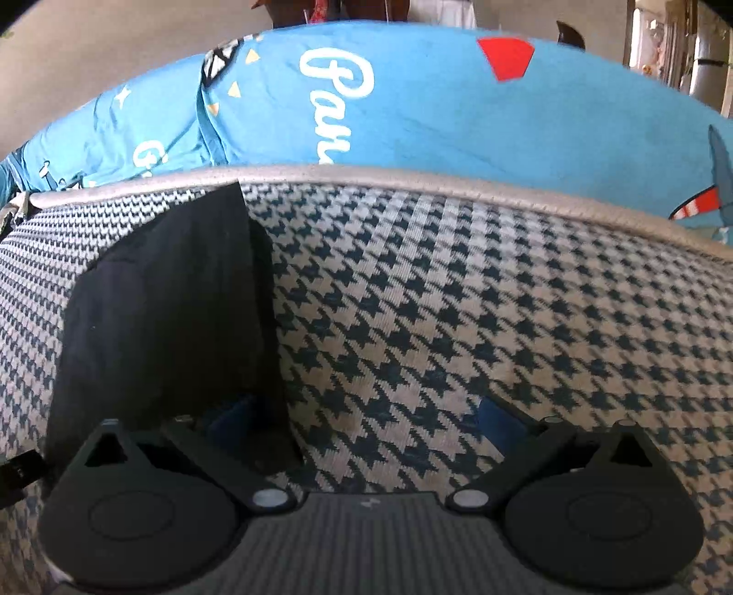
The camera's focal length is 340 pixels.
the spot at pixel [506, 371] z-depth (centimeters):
17.4
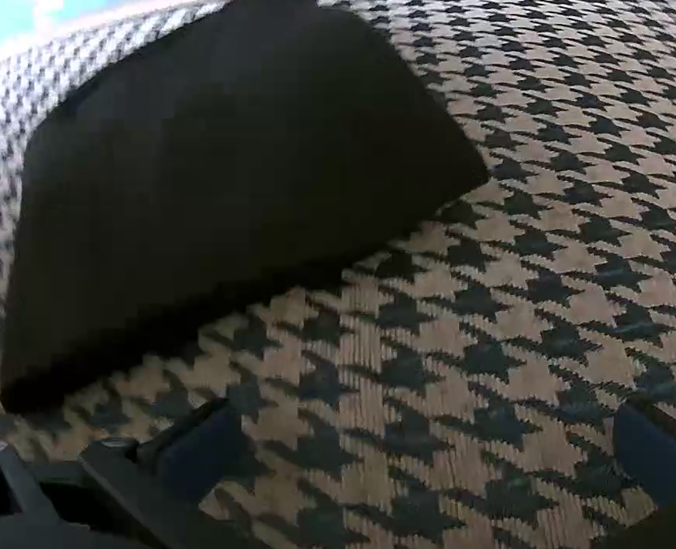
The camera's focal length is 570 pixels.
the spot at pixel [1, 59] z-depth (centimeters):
45.3
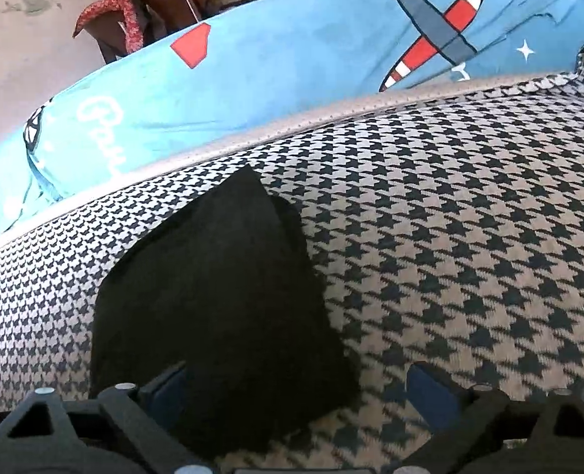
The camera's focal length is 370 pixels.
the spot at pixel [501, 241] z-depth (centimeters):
21.3
